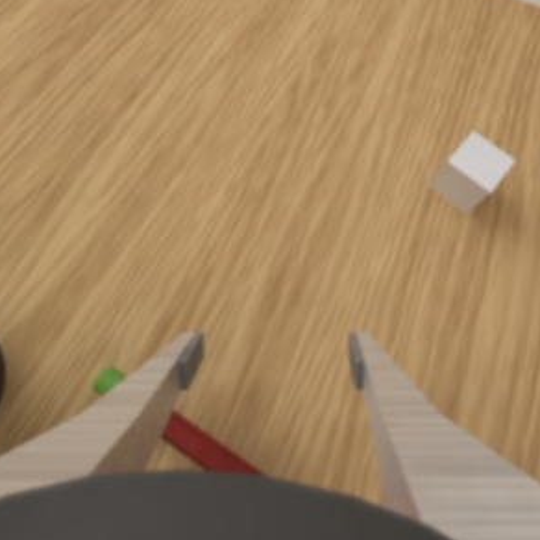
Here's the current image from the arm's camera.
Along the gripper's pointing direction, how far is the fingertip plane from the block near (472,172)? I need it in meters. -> about 0.042 meters
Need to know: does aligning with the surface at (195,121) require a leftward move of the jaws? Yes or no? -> yes
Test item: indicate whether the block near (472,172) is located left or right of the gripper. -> right
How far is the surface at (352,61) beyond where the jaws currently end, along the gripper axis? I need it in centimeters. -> about 10.1 centimeters
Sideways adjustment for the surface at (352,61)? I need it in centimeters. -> right 3.5 centimeters
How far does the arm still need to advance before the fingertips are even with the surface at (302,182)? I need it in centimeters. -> about 5.7 centimeters
